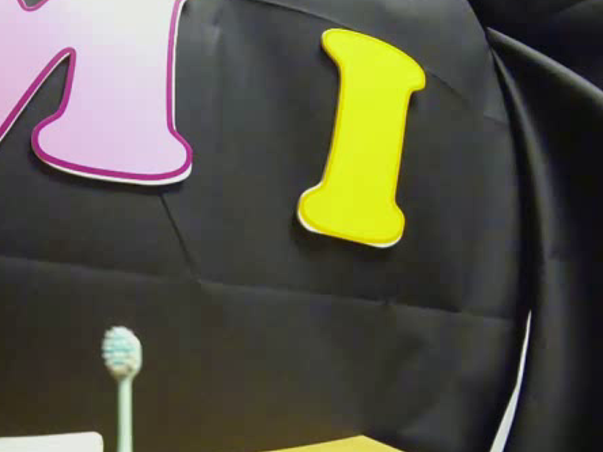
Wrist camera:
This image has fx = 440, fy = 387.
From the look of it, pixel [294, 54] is 19.9 inches from the camera.
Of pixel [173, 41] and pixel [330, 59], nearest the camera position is pixel [173, 41].
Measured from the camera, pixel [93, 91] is 14.0 inches away.
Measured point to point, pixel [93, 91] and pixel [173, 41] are 4.5 inches apart.
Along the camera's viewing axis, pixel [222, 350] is 16.5 inches out.
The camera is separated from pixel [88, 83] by 13.9 inches.
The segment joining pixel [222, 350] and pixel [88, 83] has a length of 12.8 inches.
